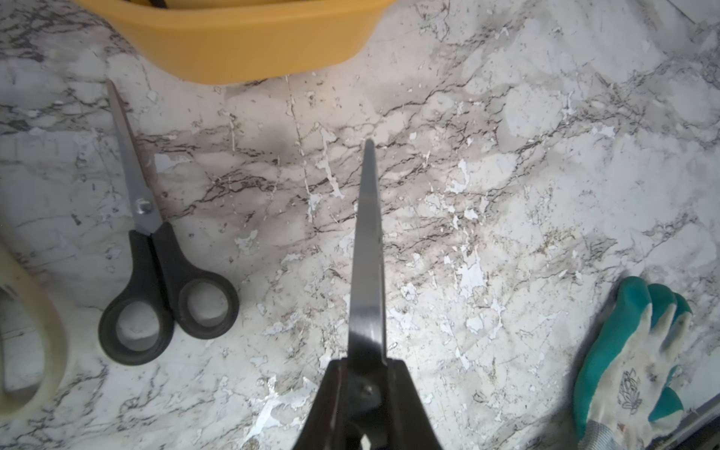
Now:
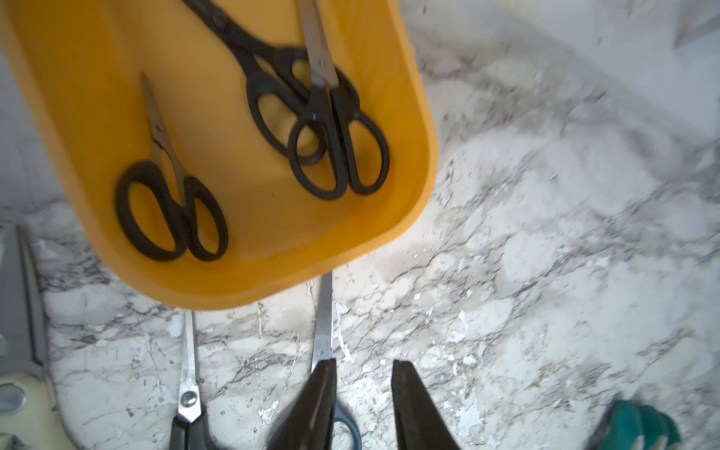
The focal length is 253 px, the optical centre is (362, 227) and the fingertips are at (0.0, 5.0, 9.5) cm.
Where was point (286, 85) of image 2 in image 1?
out of view
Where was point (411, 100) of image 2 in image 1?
out of view
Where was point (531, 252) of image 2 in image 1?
[534, 107]
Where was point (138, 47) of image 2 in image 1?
out of view
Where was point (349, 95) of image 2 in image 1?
out of view
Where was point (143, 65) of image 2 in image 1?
out of view
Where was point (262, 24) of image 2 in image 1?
out of view
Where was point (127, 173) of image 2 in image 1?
out of view
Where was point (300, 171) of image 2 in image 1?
out of view
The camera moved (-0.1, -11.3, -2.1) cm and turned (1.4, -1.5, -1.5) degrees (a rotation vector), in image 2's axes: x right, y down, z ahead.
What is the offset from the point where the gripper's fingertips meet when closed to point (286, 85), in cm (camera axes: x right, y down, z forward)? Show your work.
Same point in image 1: out of view, so can't triangulate
Estimated depth ≈ 17.5 cm
Right of the camera ≈ -5.2 cm
Down from the camera ≈ -9.2 cm
From the fingertips = (right, down, depth) - fingertips = (-5.2, -9.2, 17.5) - (0.0, 5.0, 9.5) = (-5.2, -14.2, 8.0) cm
Would closing now pinch that exact spot? no
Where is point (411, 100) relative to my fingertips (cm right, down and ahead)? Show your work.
Same point in image 1: out of view, so can't triangulate
Estimated depth ≈ 14.5 cm
Right of the camera ≈ 2.9 cm
Down from the camera ≈ -6.8 cm
From the fingertips = (right, down, depth) - fingertips = (2.9, -6.8, 14.5) - (0.0, 5.0, 9.5) = (2.9, -11.8, 5.0) cm
Would closing now pinch that exact spot? no
